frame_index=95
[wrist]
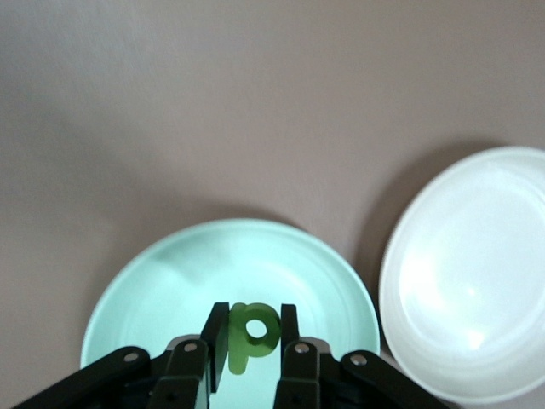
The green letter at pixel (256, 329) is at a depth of 232 millimetres.
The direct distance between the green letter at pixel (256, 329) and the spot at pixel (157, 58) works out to 193 millimetres.
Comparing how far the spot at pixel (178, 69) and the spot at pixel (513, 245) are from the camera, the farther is the spot at pixel (513, 245).
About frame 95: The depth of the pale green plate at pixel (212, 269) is 228 millimetres.
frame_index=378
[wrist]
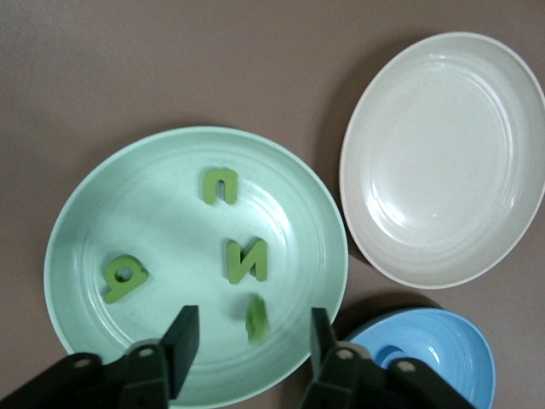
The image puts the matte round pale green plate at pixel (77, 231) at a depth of 203 millimetres.
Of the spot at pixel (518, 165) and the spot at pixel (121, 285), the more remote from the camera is the spot at pixel (518, 165).
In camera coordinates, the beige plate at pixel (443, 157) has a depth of 278 millimetres.
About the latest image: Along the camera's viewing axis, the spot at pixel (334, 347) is 121 millimetres out.
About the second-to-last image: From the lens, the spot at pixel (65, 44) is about 201 millimetres away.
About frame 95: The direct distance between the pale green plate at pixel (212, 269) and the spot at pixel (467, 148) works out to 216 millimetres.
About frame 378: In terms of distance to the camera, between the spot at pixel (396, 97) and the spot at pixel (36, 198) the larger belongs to the spot at pixel (396, 97).
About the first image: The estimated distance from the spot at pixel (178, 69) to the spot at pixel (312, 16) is 98 millimetres.
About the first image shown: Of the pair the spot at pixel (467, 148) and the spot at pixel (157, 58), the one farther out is the spot at pixel (467, 148).
